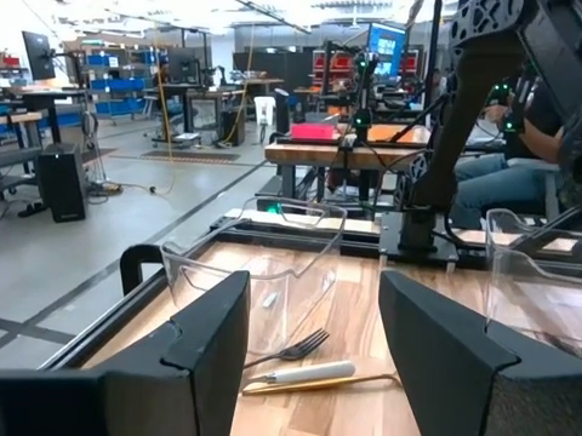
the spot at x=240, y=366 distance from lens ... 9.1 cm
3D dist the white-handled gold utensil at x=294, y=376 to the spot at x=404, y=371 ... 34.1 cm
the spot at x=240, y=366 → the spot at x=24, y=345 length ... 211.1 cm
